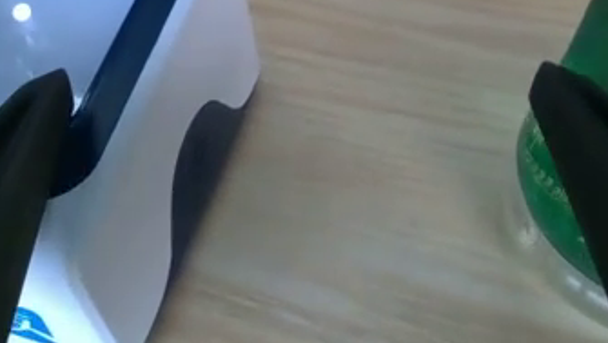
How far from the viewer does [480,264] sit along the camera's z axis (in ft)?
0.549

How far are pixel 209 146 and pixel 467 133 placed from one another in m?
0.083

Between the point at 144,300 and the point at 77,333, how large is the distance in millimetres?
18

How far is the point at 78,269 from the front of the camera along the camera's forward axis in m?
0.113

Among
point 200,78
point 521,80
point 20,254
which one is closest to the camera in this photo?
point 20,254

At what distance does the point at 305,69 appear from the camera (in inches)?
8.28

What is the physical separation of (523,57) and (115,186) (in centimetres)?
15.2

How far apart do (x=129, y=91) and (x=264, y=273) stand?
0.068 metres

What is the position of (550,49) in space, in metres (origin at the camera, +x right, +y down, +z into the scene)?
(0.086, -0.043, 0.210)

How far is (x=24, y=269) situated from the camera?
9.6cm

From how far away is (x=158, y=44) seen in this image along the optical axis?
131 mm

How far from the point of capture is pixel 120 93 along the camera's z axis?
0.125 m

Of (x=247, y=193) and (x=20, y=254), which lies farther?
(x=247, y=193)

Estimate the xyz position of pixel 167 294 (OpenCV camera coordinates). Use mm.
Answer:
(-38, 34, 166)

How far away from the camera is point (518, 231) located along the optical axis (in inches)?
6.78

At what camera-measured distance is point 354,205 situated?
0.179 meters

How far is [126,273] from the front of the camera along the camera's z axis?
0.131 metres

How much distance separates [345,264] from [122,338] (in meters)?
0.063

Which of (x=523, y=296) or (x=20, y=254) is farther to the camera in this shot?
(x=523, y=296)

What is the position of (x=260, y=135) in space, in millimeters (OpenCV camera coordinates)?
(-15, -12, 194)

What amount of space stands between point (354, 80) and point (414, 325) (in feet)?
0.282

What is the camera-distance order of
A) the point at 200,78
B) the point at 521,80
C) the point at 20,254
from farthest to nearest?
the point at 521,80 → the point at 200,78 → the point at 20,254
